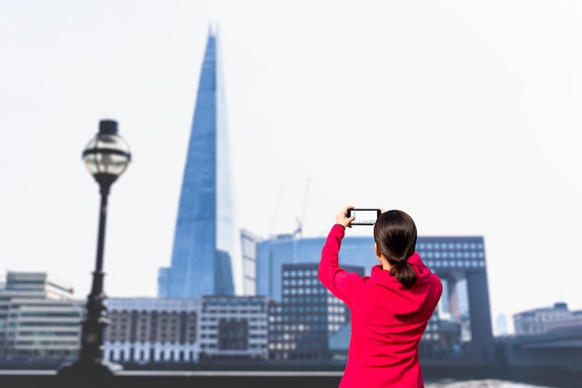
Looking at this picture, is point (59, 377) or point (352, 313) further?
point (59, 377)

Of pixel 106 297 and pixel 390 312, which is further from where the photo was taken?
pixel 106 297

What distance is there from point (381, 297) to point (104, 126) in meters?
10.1

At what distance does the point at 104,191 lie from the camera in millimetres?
11229

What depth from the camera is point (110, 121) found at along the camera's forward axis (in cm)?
1156

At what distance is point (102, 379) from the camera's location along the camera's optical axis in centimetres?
939

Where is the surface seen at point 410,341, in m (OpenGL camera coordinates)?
(0.59, -0.72, -2.72)

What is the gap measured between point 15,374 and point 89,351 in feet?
4.10

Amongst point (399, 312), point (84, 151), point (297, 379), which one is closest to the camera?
point (399, 312)

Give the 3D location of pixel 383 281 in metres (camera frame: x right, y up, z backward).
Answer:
(0.44, -0.42, -2.63)

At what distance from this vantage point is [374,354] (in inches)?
106

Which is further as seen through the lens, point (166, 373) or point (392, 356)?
point (166, 373)

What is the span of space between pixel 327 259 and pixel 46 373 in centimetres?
856

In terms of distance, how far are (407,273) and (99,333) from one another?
881 cm

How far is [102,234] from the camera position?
10802 mm

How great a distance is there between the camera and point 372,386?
2.64 meters

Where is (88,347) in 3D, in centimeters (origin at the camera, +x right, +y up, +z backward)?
(-359, -273, -980)

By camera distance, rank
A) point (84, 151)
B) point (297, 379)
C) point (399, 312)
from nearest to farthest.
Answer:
point (399, 312)
point (297, 379)
point (84, 151)

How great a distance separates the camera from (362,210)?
3.02 m

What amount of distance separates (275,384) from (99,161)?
5600 mm

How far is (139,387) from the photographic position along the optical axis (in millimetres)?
9184

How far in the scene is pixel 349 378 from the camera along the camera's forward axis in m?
2.71

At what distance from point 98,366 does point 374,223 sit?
809 cm
